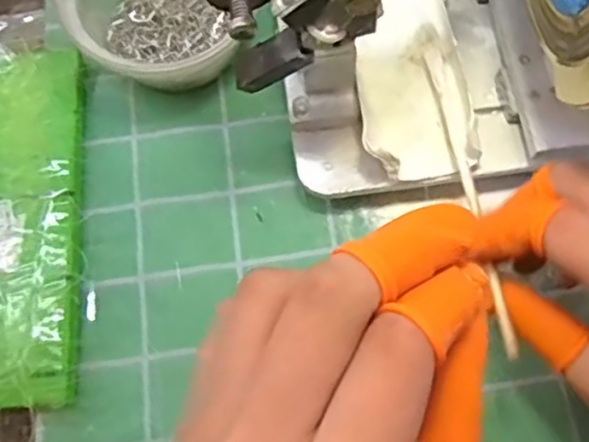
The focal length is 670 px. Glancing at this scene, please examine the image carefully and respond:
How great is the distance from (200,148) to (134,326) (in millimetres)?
97

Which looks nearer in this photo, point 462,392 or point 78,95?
point 462,392

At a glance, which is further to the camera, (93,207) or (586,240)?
(93,207)

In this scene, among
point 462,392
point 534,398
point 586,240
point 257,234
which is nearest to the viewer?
point 462,392

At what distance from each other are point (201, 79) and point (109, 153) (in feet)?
0.201

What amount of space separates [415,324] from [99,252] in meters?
0.210

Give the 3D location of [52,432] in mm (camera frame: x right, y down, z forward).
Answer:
(-108, 95, 319)

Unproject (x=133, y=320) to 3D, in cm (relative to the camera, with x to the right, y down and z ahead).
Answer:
(-7.5, 4.7, 32.9)

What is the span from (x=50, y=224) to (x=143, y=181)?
49 mm

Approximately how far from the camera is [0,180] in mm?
343

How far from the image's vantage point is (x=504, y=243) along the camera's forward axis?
0.256m

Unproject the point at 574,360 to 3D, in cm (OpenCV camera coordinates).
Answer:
(10.9, 5.4, 25.6)

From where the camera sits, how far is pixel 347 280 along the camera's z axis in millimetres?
172

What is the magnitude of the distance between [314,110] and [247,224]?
0.067 meters

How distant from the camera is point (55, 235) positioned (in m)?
0.336

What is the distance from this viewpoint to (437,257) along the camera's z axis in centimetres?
18.9

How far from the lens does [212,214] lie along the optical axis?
0.346m

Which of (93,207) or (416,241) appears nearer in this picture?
(416,241)

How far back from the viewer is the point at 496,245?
25.8cm

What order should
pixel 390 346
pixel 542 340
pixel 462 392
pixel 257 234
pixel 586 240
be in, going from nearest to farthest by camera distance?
pixel 390 346 → pixel 462 392 → pixel 586 240 → pixel 542 340 → pixel 257 234

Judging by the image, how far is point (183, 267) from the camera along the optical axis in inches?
13.28

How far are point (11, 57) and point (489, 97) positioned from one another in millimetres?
249

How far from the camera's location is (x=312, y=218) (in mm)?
344
